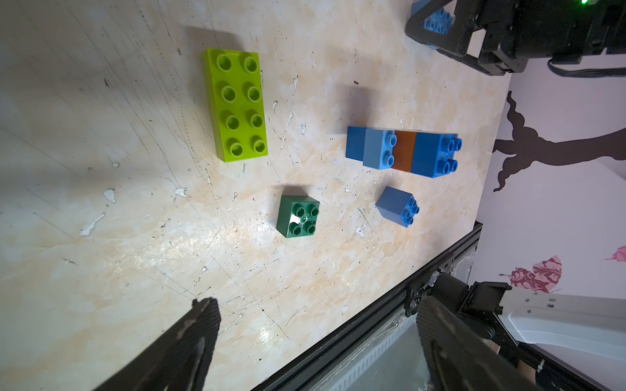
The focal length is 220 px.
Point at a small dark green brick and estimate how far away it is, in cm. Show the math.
Pixel: (301, 207)
Edge pixels: (278, 214), (316, 219)
Apparent size = sqrt((316 - 278)**2 + (219 - 214)**2) = 38 px
Real size ~ 3.5 cm
Depth = focal length * real size / apparent size = 220 * 3.5 / 38 = 20.3 cm
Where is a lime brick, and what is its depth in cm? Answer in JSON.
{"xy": [231, 68], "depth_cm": 13.0}
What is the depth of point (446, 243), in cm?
51.5
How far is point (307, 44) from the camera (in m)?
0.182
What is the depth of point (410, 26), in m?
0.247
